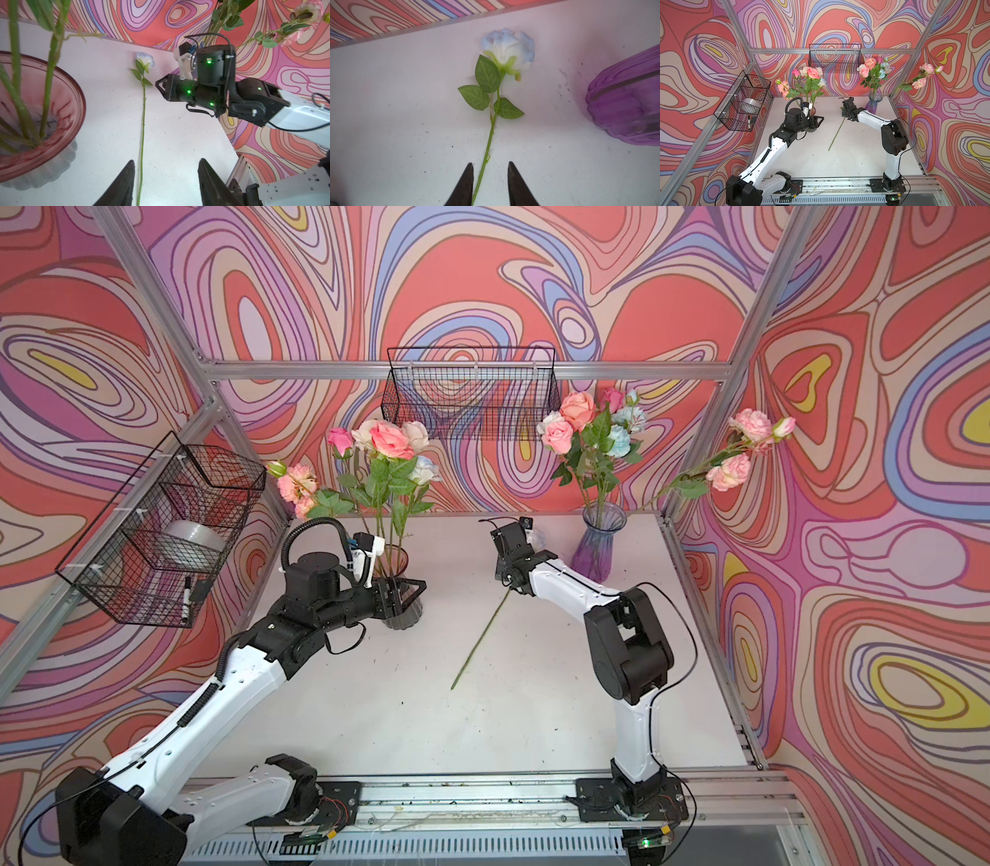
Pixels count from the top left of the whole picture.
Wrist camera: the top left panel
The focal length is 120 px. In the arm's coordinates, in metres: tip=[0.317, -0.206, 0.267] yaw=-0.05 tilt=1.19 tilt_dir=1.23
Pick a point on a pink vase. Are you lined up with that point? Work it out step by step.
Pink vase: pixel (78, 99)
Spot straight below the gripper: (99, 183)
Gap right in the image ≈ -0.079 m
Gap up in the image ≈ 0.058 m
Image right, in the arm's axes = (cos(yaw), sin(yaw)) = (cos(-0.05), sin(-0.05)) = (0.999, -0.050)
Image up, in the arm's axes = (-sin(yaw), cos(yaw)) = (0.050, 0.999)
Move = gap right × image right + gap up × image up = -0.079 × (0.999, -0.050) + 0.058 × (0.050, 0.999) = (-0.076, 0.062) m
New position = tip + move = (0.317, -0.206) + (-0.076, 0.062) = (0.241, -0.144) m
Length of the move = √((-0.076)² + 0.062²) = 0.098 m
Lined up (within 0.02 m)? 0.098 ≥ 0.02, so no
